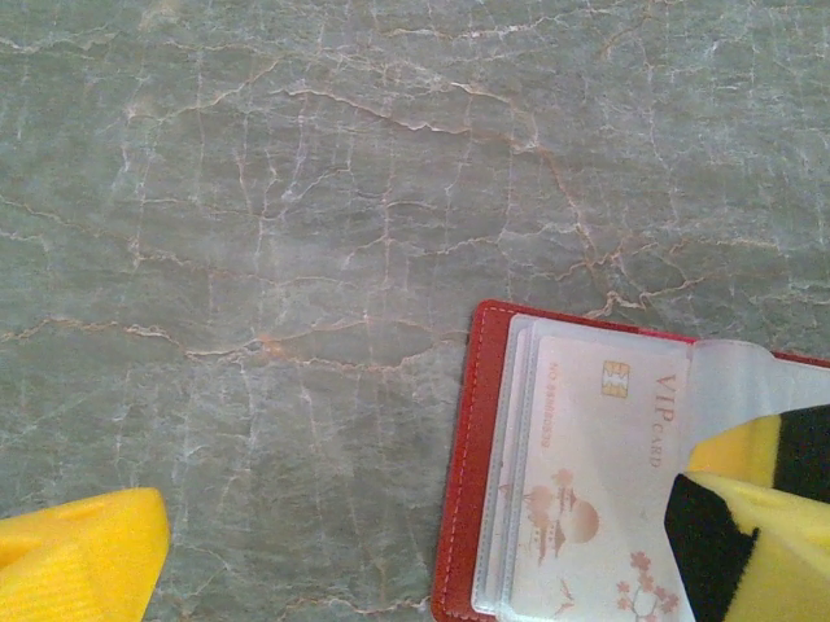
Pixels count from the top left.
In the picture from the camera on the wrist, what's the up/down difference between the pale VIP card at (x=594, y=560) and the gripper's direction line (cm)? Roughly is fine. down: 6 cm
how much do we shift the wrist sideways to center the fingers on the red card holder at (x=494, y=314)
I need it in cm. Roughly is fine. right: 3 cm
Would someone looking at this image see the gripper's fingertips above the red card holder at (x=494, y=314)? no
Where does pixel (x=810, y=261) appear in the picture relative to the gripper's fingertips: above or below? above
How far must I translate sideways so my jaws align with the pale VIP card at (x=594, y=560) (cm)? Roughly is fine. right: 6 cm
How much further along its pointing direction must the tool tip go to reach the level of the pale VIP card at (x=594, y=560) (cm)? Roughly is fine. 4 cm
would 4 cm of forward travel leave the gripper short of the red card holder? yes
